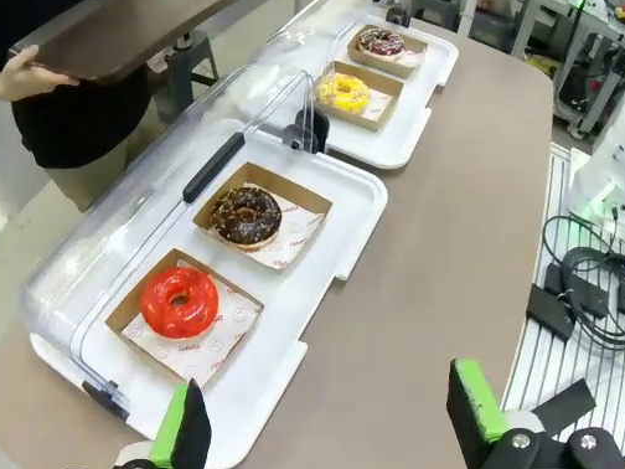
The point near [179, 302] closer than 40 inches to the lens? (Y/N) Y
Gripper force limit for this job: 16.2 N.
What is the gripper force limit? 16.2 N
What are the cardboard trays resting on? White plastic trays
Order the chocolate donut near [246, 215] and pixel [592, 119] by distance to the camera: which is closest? The chocolate donut near [246, 215] sits closer.
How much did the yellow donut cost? The photo doesn't show its price, so I can't tell.
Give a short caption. Robot gripper above donuts on a table
